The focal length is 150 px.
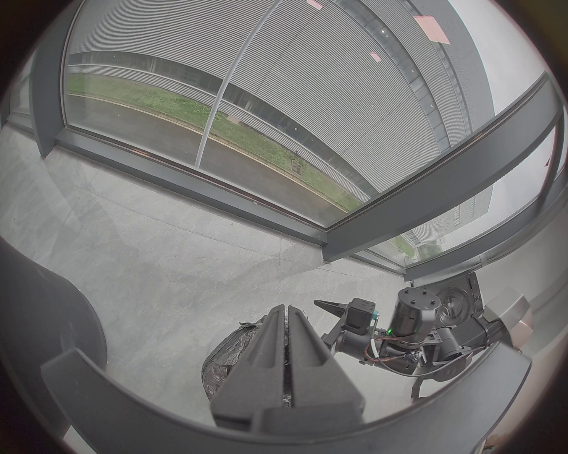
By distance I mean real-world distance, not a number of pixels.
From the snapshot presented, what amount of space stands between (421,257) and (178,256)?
1950 mm

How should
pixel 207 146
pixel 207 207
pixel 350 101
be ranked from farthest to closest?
pixel 207 207, pixel 207 146, pixel 350 101

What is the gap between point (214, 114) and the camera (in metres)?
0.34

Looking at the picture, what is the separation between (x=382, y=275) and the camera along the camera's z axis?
1.13m

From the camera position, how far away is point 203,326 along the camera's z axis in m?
0.35

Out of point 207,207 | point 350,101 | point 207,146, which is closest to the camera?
point 350,101

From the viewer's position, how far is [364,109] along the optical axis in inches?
12.39

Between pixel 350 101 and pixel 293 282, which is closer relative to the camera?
pixel 350 101

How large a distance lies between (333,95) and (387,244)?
1.04 meters

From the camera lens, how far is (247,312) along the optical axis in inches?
17.59

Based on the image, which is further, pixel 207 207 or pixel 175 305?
pixel 207 207

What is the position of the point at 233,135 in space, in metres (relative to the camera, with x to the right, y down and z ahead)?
(-0.149, -0.271, 0.395)

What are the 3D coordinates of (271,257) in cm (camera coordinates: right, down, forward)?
(-5.0, 11.4, 58.9)

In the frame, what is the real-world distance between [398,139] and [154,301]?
846mm

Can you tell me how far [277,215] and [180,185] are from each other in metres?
0.39

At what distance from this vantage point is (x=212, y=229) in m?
0.50

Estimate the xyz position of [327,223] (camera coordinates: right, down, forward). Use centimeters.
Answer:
(21.8, -2.2, 76.5)

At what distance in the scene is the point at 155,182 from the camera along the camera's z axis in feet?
1.36

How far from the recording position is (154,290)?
1.048 ft

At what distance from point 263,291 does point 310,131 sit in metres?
0.53

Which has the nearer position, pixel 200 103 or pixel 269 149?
pixel 200 103

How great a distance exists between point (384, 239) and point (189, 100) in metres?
0.81

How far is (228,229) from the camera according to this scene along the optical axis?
532 mm
